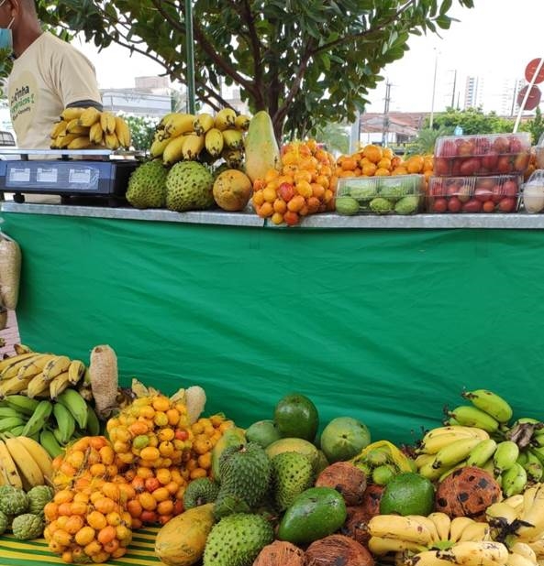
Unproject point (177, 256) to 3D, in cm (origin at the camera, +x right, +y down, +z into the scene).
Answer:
(-53, -15, 298)

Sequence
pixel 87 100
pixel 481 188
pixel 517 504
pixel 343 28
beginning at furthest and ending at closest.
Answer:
1. pixel 343 28
2. pixel 87 100
3. pixel 481 188
4. pixel 517 504

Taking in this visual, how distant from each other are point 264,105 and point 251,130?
2.74 m

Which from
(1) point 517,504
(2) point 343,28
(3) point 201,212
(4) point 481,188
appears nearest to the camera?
(1) point 517,504

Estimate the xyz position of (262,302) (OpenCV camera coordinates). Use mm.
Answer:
(-48, 103, 2760)

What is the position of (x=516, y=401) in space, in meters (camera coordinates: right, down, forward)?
(1.05, 0.51, 2.29)

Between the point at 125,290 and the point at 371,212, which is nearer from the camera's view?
the point at 371,212

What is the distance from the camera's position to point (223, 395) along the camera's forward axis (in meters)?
2.93

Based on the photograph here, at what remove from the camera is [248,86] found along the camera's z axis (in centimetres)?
515

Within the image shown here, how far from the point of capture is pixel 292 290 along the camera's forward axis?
2.67m

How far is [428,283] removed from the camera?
2.36 m

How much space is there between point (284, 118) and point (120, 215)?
9.12 ft

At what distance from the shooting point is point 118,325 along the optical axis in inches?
129

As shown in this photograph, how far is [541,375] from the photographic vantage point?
222 cm

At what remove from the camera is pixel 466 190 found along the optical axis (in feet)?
7.22

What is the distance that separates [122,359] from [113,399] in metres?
0.52

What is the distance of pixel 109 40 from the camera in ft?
16.4

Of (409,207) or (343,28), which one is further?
(343,28)

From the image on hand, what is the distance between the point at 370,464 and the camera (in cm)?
206

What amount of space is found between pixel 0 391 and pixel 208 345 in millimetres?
1133

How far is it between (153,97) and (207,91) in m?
32.2

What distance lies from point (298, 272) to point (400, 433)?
0.91m

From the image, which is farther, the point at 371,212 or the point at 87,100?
the point at 87,100
